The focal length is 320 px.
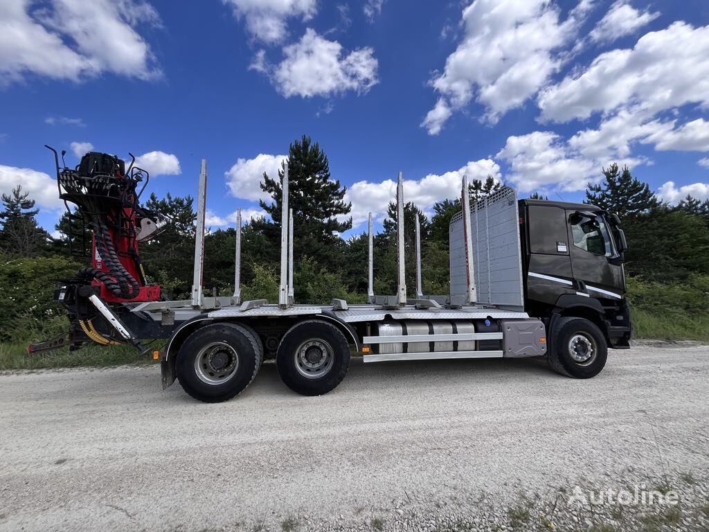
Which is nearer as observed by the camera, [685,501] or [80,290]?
[685,501]

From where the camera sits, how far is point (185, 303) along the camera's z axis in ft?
18.0

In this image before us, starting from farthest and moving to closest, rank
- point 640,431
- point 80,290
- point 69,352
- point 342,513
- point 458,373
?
point 69,352, point 458,373, point 80,290, point 640,431, point 342,513

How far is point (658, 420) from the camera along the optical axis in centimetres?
354

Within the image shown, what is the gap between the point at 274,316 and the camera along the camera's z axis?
4.57m

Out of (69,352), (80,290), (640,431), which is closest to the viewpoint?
(640,431)

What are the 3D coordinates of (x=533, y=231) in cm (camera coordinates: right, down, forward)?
(310, -59, 555)

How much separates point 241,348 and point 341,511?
8.43 ft

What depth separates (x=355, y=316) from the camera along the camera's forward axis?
187 inches

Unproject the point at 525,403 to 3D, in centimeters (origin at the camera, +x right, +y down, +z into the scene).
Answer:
(216, 174, 406)

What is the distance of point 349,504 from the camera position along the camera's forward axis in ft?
7.27

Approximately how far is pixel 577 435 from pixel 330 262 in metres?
14.7

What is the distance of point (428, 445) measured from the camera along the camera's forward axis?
118 inches

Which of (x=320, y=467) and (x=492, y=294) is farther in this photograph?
(x=492, y=294)

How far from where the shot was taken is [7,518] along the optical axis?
6.91 feet

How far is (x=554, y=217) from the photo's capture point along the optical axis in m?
5.67

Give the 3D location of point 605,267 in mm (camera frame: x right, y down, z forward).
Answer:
(4416, 30, 5648)

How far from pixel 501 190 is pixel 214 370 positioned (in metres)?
5.61

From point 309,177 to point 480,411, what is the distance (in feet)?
53.0

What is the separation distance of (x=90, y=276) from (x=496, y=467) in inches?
224

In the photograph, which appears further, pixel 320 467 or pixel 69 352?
pixel 69 352

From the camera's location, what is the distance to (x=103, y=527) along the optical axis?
2027 mm

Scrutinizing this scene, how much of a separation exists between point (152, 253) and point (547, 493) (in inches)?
974
